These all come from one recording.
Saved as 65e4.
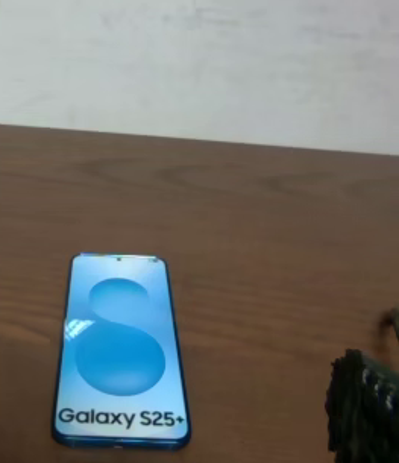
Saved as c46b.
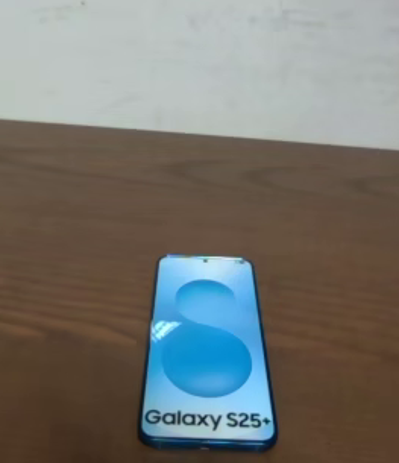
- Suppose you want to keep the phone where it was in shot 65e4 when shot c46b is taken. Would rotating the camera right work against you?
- no
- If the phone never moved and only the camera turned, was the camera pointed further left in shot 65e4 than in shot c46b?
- no
